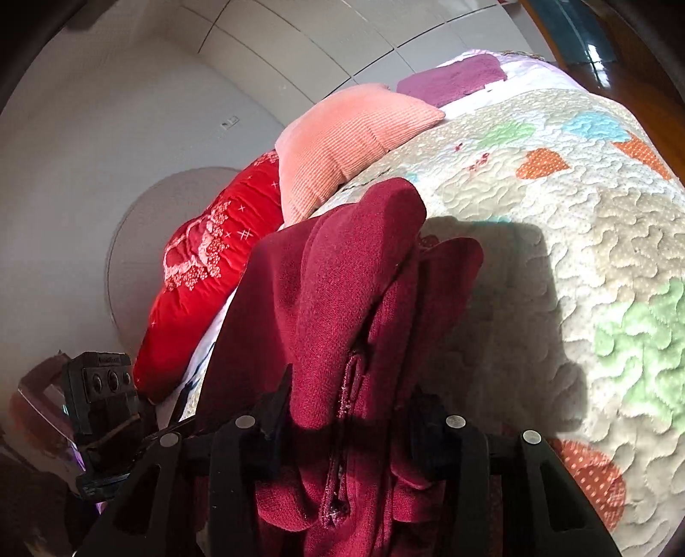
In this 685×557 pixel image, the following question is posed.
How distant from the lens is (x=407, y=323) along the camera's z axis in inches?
3.53

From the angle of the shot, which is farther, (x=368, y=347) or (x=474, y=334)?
(x=474, y=334)

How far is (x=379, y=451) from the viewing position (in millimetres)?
80

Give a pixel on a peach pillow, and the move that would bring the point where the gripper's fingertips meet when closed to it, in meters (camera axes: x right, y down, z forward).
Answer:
(351, 142), offset (0.014, -0.350, 0.315)

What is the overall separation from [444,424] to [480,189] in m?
0.252

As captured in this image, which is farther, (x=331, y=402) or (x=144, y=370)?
(x=144, y=370)

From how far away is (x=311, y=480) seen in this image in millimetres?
79

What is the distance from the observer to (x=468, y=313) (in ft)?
0.581

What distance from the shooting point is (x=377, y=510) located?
0.074m

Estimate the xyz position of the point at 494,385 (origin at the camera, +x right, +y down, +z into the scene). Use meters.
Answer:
(0.090, 0.049, 0.136)

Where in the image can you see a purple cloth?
(454, 77)

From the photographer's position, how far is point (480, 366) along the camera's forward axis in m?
0.149

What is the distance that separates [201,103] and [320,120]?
1.935 m

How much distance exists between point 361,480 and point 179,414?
0.620 m

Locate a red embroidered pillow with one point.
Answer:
(206,266)

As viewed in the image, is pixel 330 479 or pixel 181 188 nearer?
pixel 330 479

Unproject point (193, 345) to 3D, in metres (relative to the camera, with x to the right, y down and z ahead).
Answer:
(-0.424, 0.117, 0.653)

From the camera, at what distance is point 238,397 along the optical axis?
0.477 feet

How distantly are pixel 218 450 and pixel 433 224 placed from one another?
0.886 ft

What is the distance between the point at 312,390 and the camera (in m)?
0.083
